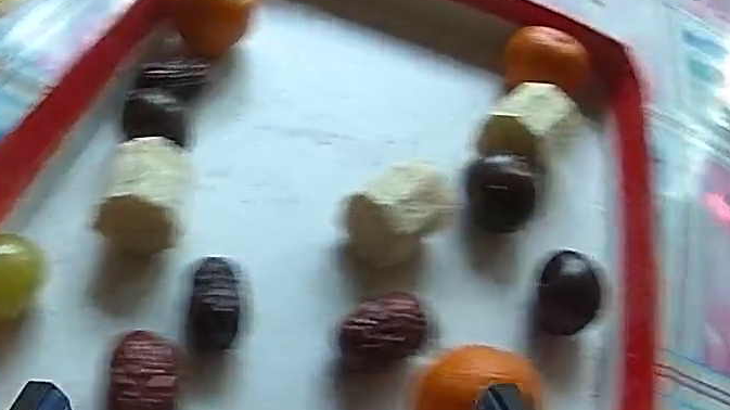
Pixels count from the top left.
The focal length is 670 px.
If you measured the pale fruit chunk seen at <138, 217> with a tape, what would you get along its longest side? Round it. roughly 4 centimeters
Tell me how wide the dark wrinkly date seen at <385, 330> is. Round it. roughly 2 centimeters
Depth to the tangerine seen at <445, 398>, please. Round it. roughly 16 centimeters
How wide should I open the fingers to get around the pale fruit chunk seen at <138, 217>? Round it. roughly 2 centimeters
